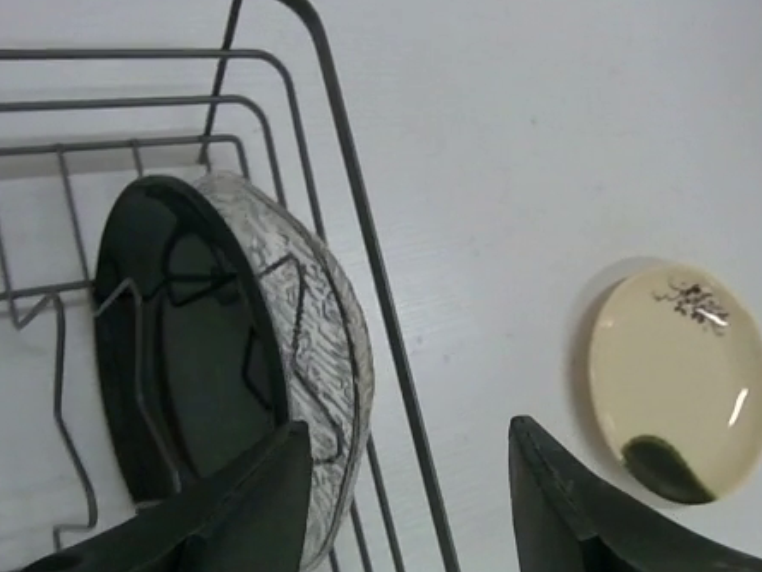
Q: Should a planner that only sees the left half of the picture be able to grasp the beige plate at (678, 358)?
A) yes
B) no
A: B) no
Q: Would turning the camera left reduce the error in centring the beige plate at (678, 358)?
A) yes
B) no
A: B) no
